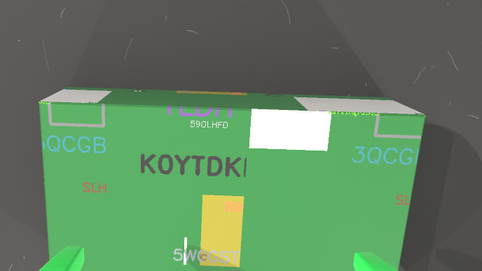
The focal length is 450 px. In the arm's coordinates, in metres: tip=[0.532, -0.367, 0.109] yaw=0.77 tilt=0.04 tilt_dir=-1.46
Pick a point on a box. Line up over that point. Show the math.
Box: pixel (226, 196)
Going straight down, the gripper lands at: (215, 201)
Gap right in the image ≈ 0.004 m
Gap up in the image ≈ 0.003 m
Image right, in the arm's axes = (cos(yaw), sin(yaw)) = (cos(0.77), sin(0.77)) = (0.718, 0.696)
Image up, in the arm's axes = (-sin(yaw), cos(yaw)) = (-0.696, 0.718)
Move = gap right * image right + gap up * image up = 0.004 * (0.718, 0.696) + 0.003 * (-0.696, 0.718) = (0.001, 0.005) m
Goal = tip + move = (0.532, -0.367) + (0.001, 0.005) = (0.533, -0.362) m
Distance to move = sqrt(0.001^2 + 0.005^2) = 0.005 m
Lined up before the move (within 0.02 m)? 0.005 < 0.02, so yes
